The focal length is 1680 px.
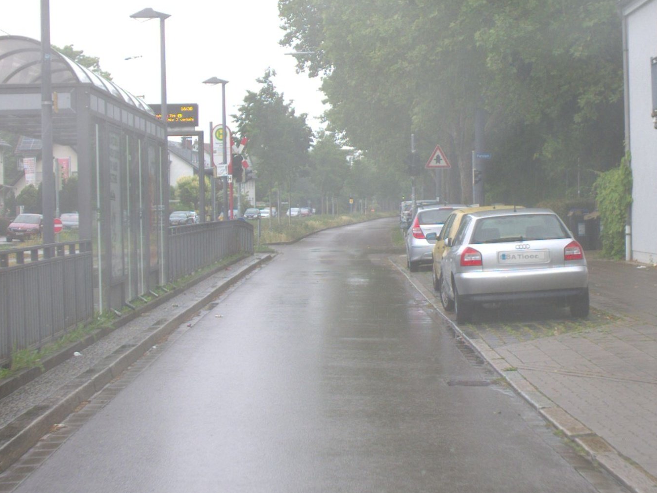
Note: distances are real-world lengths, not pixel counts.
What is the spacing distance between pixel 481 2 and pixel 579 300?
2122cm

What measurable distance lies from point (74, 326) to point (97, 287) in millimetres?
1607

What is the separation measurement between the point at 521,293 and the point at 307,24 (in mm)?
52581

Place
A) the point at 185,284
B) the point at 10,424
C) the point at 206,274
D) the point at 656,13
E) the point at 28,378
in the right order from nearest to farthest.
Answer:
the point at 10,424 < the point at 28,378 < the point at 185,284 < the point at 206,274 < the point at 656,13

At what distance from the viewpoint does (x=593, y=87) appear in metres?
41.1

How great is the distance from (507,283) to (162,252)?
5.20m

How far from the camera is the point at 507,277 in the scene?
820 inches

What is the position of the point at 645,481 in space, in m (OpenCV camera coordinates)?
(1.80, 1.33, 9.56)

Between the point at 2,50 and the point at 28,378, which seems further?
the point at 2,50

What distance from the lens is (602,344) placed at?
698 inches

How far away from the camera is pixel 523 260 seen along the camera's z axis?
20930 millimetres

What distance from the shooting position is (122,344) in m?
17.1

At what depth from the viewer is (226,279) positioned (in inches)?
1249

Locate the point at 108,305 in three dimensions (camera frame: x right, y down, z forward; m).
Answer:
(-2.33, 0.62, 17.83)

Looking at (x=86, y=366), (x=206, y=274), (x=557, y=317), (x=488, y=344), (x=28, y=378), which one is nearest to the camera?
(x=28, y=378)

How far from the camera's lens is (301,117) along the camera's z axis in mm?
73046

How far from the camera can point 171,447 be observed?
10.8 m

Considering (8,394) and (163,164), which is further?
(163,164)

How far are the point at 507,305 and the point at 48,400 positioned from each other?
32.1ft

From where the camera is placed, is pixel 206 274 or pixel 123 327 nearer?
pixel 123 327

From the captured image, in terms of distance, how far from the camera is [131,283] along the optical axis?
2032cm

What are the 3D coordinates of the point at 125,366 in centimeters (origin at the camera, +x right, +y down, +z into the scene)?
(-183, 107, 1515)

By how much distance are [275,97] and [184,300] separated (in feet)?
160
